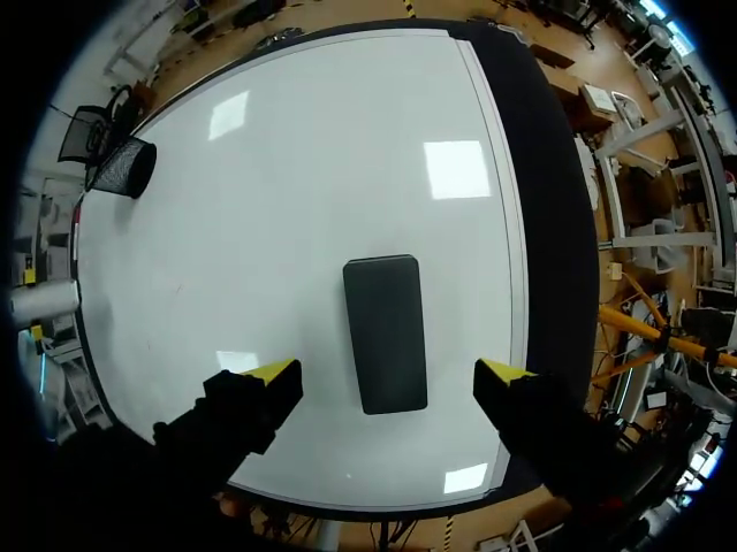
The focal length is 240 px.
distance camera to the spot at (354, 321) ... 151 millimeters
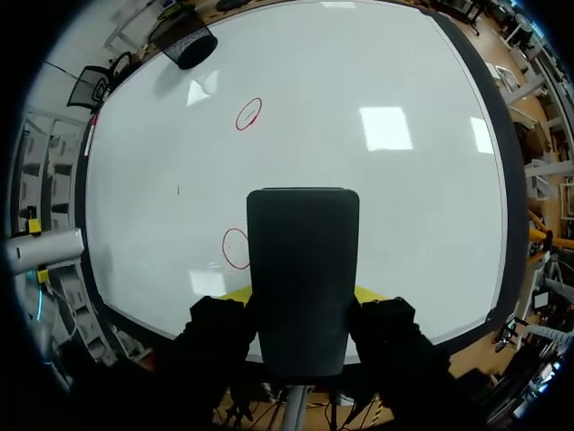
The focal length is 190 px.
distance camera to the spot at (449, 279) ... 156 millimeters
